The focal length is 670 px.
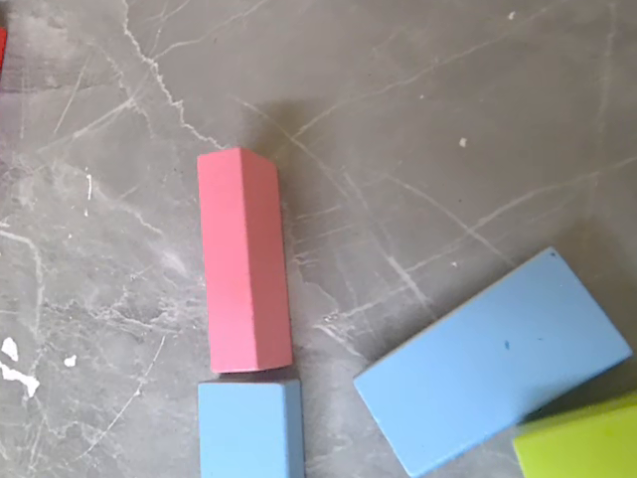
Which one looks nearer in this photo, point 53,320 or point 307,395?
point 307,395

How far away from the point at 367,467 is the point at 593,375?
0.065 m

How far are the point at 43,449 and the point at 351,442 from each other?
0.385ft

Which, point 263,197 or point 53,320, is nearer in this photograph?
point 263,197

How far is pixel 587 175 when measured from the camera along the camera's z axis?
197 mm

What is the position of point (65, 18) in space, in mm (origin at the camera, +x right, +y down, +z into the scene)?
(-101, -82, 253)

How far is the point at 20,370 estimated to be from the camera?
0.244 metres

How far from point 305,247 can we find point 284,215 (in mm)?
12

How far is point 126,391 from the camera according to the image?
9.03 inches

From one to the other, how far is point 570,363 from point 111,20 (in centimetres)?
18.5

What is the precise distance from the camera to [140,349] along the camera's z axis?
229 millimetres

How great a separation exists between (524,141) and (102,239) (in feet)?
0.460

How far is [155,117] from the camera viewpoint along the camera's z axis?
23.6 cm

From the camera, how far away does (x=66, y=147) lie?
247 millimetres

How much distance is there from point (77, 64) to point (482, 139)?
0.149 metres

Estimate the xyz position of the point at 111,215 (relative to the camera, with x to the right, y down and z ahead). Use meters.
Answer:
(-0.077, -0.008, 0.238)

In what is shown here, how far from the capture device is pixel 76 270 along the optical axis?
0.789ft

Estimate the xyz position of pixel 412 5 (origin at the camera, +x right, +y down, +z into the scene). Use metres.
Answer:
(0.026, -0.065, 0.214)

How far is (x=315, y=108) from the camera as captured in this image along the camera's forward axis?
21.9 cm

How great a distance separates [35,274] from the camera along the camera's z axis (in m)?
0.246
